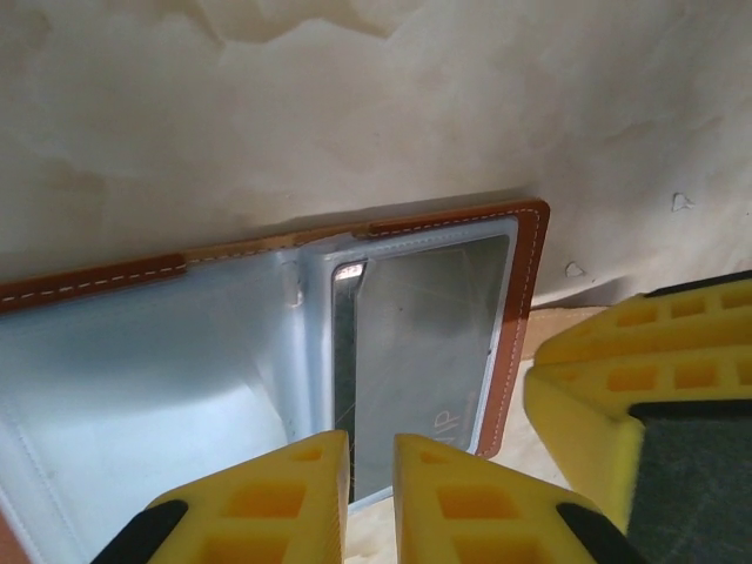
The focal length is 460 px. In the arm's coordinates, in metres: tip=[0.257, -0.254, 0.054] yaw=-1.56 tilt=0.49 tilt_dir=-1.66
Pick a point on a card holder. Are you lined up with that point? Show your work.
Card holder: at (377, 329)
Spot straight below the gripper: (317, 371)
Error right in the picture ~ 0.017 m
Error up in the picture ~ 0.009 m
Picture right, in the arm's axes = (cos(yaw), sin(yaw)) = (cos(-1.56), sin(-1.56)) = (0.011, -1.000)
Picture up, in the arm's axes = (-sin(yaw), cos(yaw)) = (1.000, 0.011)
Move = error right * picture right + error up * picture up = 0.017 * (0.011, -1.000) + 0.009 * (1.000, 0.011) = (0.009, -0.017) m
Target = tip + move = (0.257, -0.254) + (0.009, -0.017) = (0.266, -0.271) m
Distance to move = sqrt(0.009**2 + (-0.017)**2) = 0.019 m
Lined up (within 0.02 m)? 0.019 < 0.02, so yes
